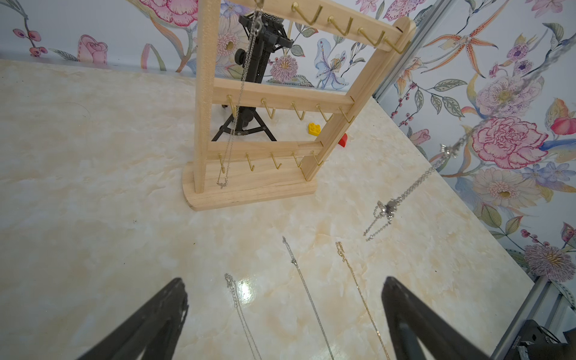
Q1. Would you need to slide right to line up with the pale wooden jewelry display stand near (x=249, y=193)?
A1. no

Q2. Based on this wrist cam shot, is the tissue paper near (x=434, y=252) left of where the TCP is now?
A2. not visible

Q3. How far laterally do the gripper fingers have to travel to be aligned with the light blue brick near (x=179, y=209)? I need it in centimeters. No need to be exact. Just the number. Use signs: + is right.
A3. not found

